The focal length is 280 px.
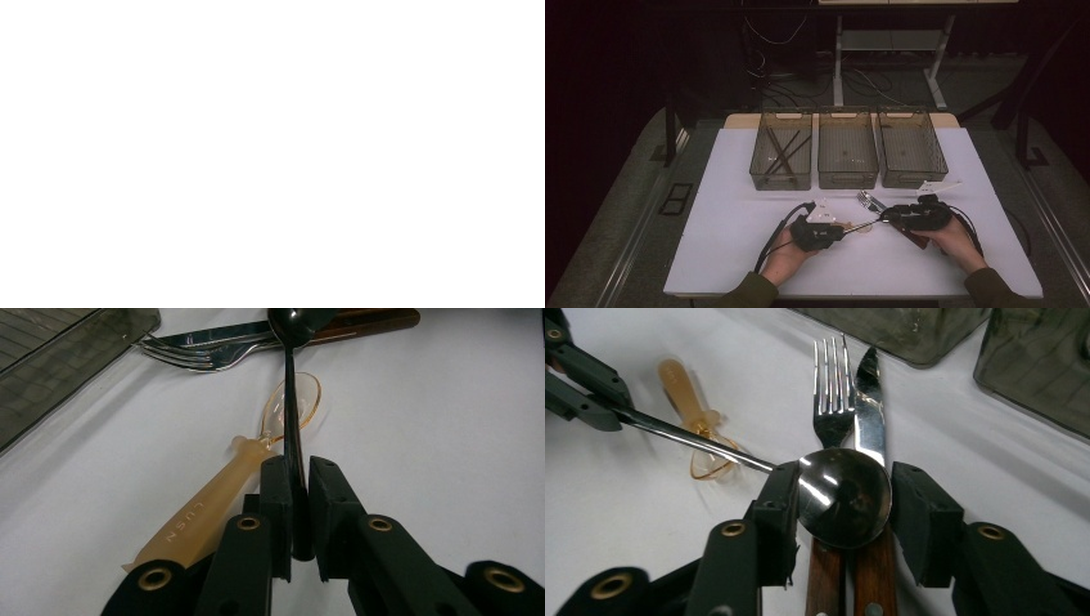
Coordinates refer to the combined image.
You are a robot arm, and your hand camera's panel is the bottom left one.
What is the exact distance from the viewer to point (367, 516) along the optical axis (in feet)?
0.234

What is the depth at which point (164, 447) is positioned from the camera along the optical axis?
0.478 ft

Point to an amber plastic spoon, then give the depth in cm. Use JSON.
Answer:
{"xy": [213, 500], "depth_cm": 10.3}

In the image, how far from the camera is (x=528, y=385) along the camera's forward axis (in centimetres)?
18.8

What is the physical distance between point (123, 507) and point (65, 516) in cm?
2.5

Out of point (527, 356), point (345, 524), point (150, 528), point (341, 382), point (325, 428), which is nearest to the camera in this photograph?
point (345, 524)

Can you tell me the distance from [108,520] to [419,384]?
0.643 feet

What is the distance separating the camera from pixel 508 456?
0.156 metres

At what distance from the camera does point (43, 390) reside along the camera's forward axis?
142 mm

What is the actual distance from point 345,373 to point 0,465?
0.197 m

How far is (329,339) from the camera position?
0.642 feet

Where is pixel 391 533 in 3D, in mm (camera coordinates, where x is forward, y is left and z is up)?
(66, -28, -17)

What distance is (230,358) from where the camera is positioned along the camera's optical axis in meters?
0.181

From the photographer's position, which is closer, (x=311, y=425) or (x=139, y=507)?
(x=139, y=507)

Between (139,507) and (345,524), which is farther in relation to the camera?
(139,507)

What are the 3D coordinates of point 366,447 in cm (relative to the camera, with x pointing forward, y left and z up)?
(15.4, -5.1, 0.8)

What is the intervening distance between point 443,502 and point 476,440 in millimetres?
51

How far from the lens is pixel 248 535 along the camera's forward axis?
2.50 inches
